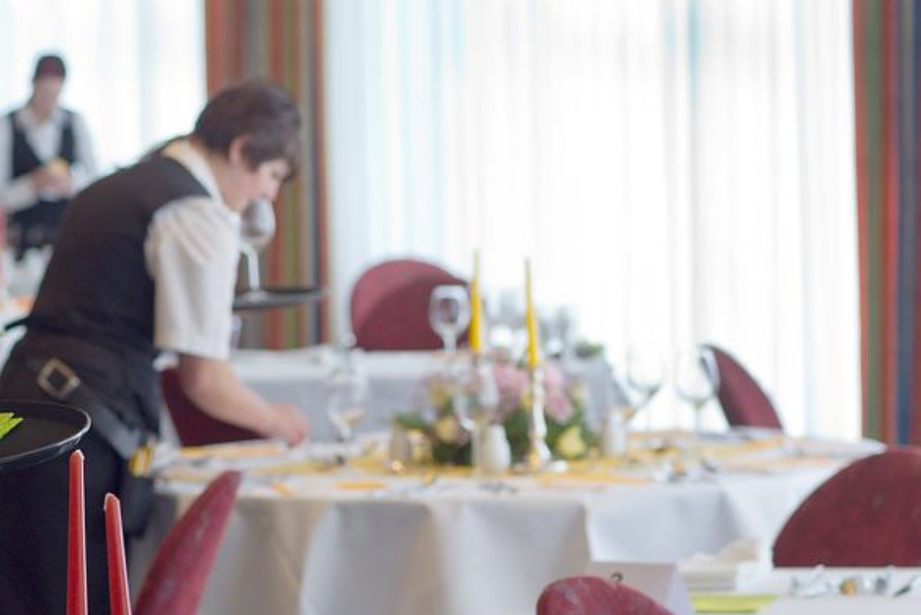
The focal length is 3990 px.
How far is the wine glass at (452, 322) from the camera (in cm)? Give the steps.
Opposite edges: (449, 284), (449, 352)
Physical span ≈ 17.5 cm
Apparent span = 352 - 284 = 68 px
Distance = focal length * physical span / apparent span = 3990 * 17.5 / 68 = 1026.8 cm
